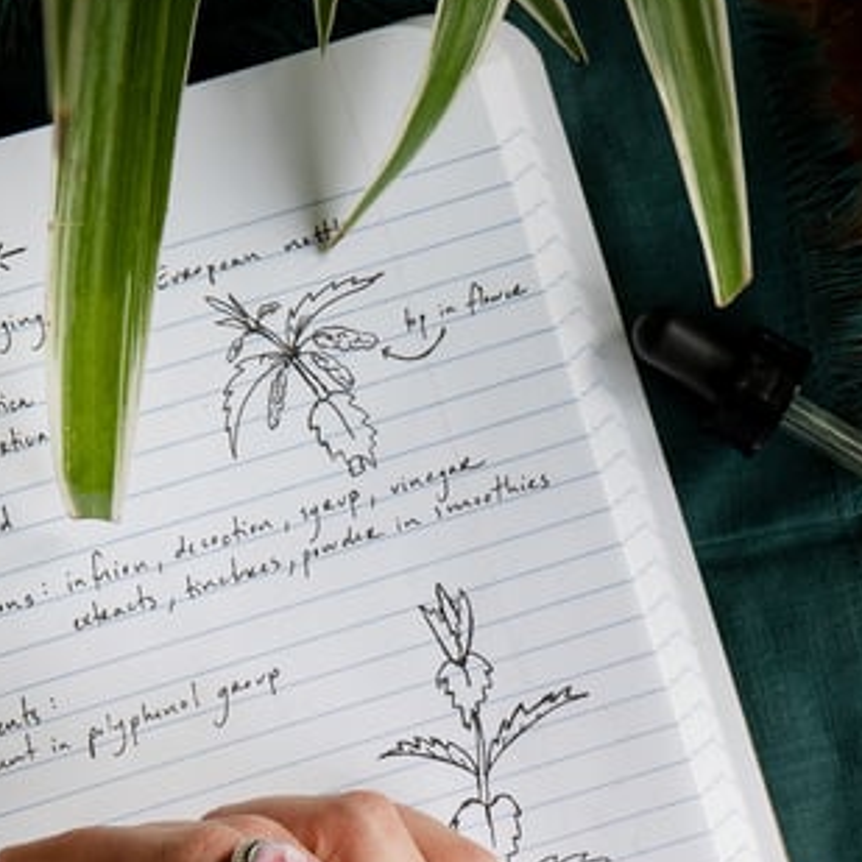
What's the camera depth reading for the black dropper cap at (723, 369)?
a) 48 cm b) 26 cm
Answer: a)
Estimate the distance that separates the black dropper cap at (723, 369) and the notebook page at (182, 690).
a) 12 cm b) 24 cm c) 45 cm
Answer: a)
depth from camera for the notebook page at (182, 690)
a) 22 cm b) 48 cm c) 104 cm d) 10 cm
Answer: b)
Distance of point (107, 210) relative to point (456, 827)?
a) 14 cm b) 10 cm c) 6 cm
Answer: a)
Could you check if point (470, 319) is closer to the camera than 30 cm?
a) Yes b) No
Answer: b)
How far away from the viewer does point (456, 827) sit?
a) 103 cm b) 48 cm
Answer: b)
